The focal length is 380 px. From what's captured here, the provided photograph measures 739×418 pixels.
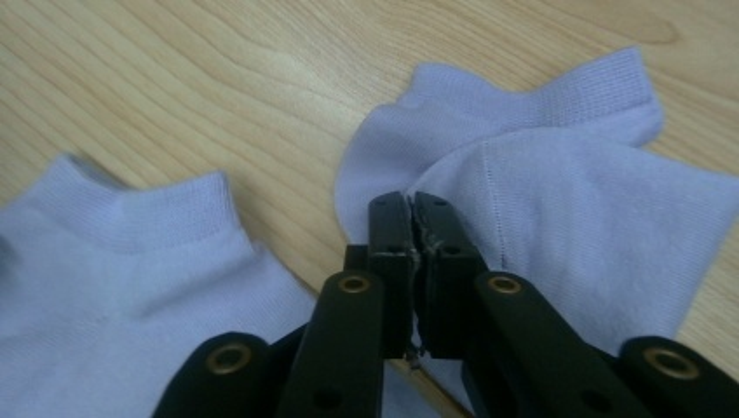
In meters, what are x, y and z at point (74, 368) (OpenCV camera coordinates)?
(-0.079, 0.043, 0.101)

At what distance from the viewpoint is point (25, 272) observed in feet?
0.353

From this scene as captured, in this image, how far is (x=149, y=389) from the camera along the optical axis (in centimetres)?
10.0

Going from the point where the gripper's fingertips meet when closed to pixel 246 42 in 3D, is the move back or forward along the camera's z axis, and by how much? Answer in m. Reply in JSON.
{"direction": "forward", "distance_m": 0.020}

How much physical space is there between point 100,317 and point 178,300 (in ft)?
0.076

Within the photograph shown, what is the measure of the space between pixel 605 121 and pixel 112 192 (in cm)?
13.9

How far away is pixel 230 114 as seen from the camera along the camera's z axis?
0.125 metres

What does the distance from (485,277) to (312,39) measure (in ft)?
0.342

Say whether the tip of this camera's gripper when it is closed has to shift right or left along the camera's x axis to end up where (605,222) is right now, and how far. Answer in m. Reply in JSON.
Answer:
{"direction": "right", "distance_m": 0.049}

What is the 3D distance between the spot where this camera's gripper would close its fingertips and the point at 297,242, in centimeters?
3.1

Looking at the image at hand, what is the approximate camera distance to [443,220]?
0.085 metres

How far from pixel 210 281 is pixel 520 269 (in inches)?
3.17

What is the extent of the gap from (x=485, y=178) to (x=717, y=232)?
0.179 feet

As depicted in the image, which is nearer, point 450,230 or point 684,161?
point 450,230

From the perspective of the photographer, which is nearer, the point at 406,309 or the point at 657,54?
the point at 406,309

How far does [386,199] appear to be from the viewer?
9.5 cm

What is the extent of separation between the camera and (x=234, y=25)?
5.30 inches

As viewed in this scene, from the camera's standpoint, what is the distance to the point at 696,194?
0.092m

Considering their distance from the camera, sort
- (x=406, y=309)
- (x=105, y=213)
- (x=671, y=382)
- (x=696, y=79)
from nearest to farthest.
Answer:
(x=671, y=382) → (x=406, y=309) → (x=105, y=213) → (x=696, y=79)

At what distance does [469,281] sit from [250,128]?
8.7 cm

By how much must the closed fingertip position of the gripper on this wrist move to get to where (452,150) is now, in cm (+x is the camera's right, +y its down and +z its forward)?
(1.4, -2.2, -1.0)

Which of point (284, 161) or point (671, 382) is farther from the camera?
point (284, 161)

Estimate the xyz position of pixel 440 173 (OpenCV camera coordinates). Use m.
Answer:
(0.019, -0.009, 0.100)

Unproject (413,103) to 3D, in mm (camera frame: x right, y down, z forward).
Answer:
(13, -30, 108)

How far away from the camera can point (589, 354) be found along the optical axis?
5.3cm

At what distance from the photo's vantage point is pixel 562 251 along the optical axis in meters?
0.093

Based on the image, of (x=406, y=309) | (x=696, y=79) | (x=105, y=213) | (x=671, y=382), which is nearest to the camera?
(x=671, y=382)
